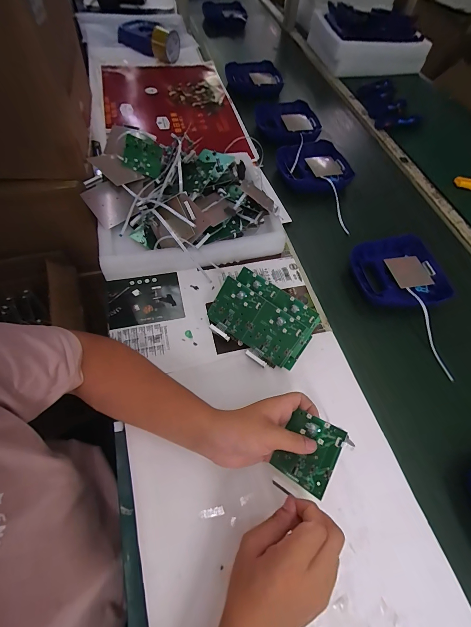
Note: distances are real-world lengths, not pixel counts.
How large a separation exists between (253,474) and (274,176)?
2.181 feet

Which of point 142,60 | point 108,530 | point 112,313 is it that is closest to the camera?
point 108,530

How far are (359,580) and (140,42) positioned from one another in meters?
1.586

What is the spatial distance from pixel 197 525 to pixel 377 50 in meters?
1.413

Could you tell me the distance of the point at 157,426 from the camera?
36.3 cm

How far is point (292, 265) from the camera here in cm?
58.0

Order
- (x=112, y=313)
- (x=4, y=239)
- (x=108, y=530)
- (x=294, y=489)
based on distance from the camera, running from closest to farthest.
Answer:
(x=294, y=489) → (x=108, y=530) → (x=112, y=313) → (x=4, y=239)

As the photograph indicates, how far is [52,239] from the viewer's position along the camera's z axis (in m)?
0.573

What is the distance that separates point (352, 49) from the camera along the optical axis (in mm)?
948

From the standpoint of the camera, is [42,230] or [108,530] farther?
[42,230]

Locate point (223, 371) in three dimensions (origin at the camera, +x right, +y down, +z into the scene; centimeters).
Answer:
(-2.0, 9.5, 46.7)

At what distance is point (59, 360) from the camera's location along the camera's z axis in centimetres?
33.7

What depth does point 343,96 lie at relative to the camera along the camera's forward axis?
94.5cm

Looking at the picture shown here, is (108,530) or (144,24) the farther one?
(144,24)

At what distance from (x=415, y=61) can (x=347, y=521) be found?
4.559 feet

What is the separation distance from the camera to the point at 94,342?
392mm

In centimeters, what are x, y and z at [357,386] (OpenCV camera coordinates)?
(20.2, 12.1, 46.8)

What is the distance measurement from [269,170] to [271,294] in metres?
0.428

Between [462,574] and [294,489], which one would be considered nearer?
[294,489]

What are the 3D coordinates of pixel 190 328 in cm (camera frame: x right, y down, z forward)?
(-7.8, 2.6, 49.2)

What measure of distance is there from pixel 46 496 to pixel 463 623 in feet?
1.616

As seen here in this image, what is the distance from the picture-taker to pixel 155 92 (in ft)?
2.884

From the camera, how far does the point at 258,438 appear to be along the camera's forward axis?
0.320 meters
